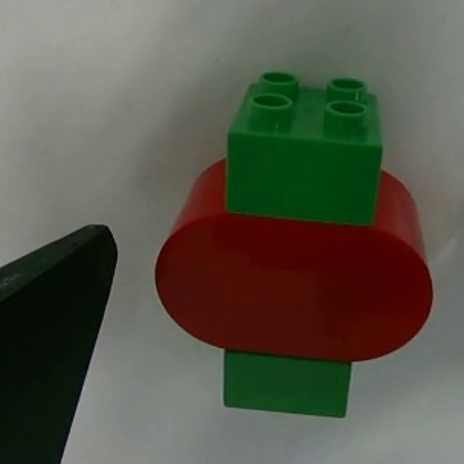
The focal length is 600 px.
Let's figure out how wide the attached green brick @ (302, 145) is. Answer in m. Tell me briefly. The breadth of the attached green brick @ (302, 145) is about 0.031 m.
what depth is the attached green brick @ (302, 145) at
Answer in m. Tell me briefly. The distance between the lens and the attached green brick @ (302, 145) is 0.119 m.
